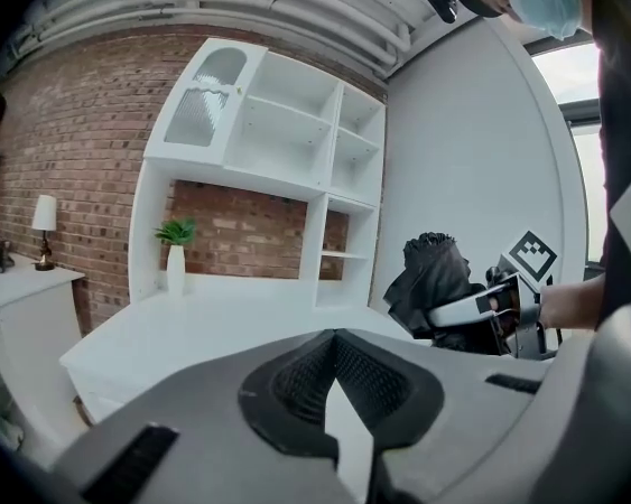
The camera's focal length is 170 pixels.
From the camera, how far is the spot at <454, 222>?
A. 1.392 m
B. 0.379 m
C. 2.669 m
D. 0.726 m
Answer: D
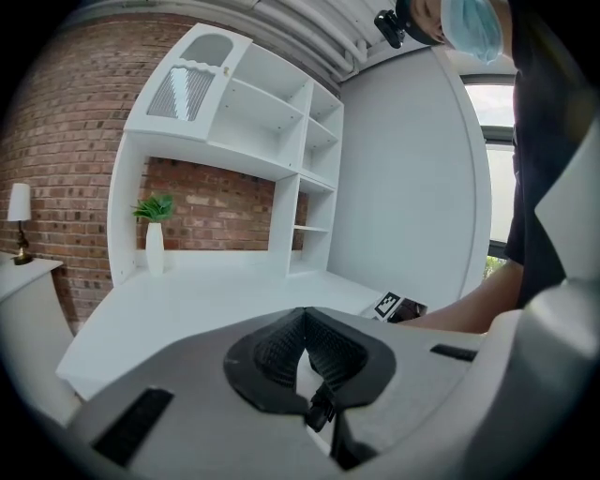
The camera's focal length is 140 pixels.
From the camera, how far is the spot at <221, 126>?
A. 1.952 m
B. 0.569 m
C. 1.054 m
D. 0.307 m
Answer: B
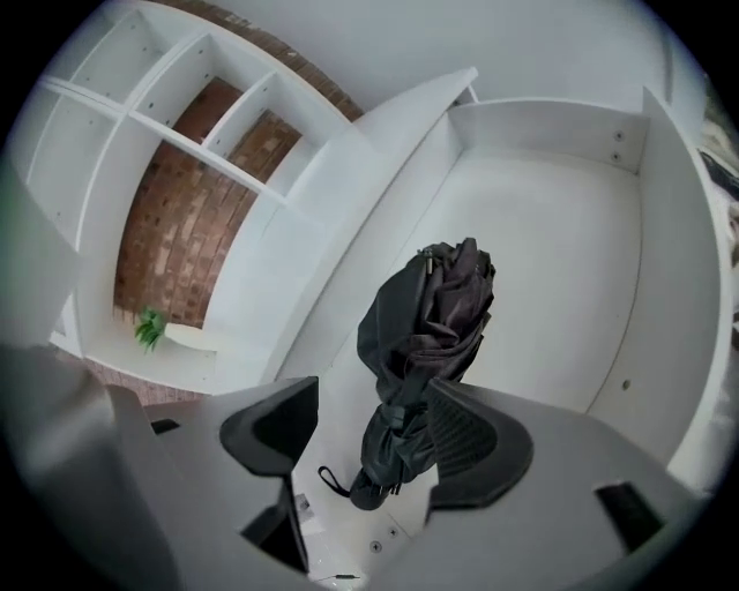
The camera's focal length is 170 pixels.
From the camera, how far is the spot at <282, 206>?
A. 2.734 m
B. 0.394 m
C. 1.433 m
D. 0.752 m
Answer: B
